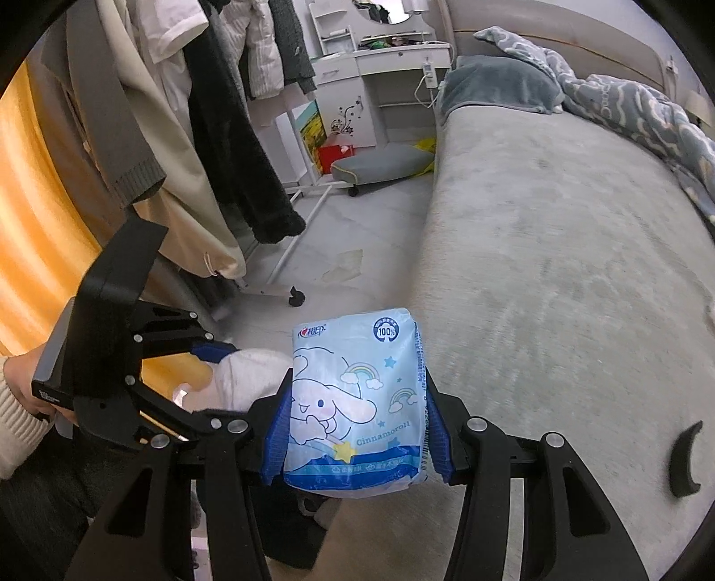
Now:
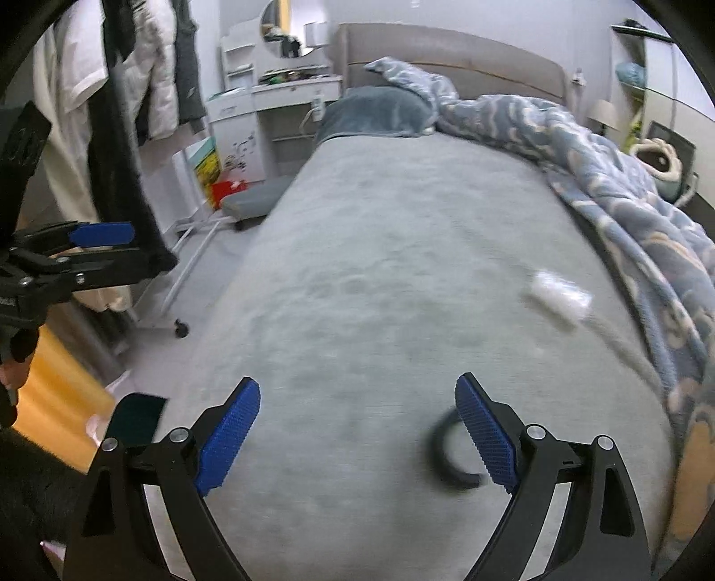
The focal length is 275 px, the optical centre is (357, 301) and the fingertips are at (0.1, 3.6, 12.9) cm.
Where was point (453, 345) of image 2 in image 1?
[667, 366]
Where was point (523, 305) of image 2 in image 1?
[706, 328]
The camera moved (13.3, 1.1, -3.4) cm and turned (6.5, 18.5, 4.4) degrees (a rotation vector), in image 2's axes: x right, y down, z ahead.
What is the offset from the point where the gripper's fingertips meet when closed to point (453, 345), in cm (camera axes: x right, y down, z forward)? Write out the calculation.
Match in image 1: (667, 366)
Lens distortion: too large to triangulate
Estimated depth ≈ 18.9 cm
Right of the camera ≈ 7.0 cm
Down from the camera ≈ 3.2 cm
Offset = (right, down, depth) - fingertips = (7.0, 3.2, 18.9) - (0.1, 3.6, 12.9) = (6.9, -0.4, 6.0) cm
Between the fingers? no
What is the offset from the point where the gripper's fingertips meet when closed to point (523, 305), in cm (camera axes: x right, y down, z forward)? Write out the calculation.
Match in image 1: (706, 328)
Lens distortion: too large to triangulate
Estimated depth ≈ 21.4 cm
Right of the camera ≈ 15.0 cm
Down from the camera ≈ 0.4 cm
Offset = (right, down, depth) - fingertips = (15.0, 0.4, 21.4) - (0.1, 3.6, 12.9) = (14.9, -3.2, 8.5) cm
Between the fingers? no
